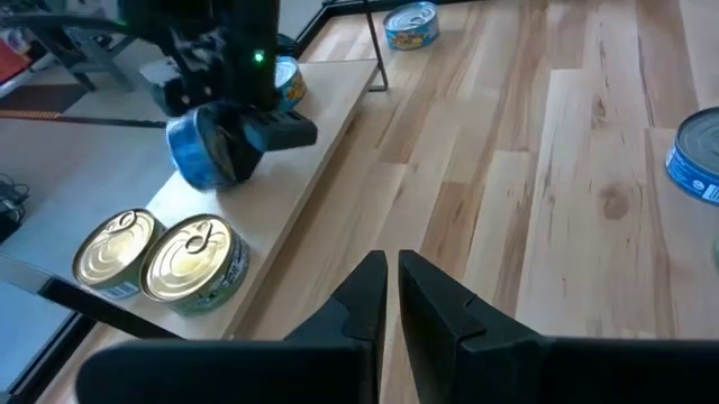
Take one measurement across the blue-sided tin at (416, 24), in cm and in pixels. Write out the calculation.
True size ≈ 7.8 cm
Opposite edges: (385, 32), (437, 20)
Size in pixels = √((437 - 385)² + (32 - 20)²) = 53 px
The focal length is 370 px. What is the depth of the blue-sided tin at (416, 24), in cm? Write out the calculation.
Depth = focal length × true size / size in pixels = 370 × 7.8 / 53 = 54.5 cm
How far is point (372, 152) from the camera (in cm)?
43.8
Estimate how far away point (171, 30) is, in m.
0.28
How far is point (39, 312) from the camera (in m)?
1.70
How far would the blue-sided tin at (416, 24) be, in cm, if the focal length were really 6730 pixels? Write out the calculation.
Depth = focal length × true size / size in pixels = 6730 × 7.8 / 53 = 990.5 cm
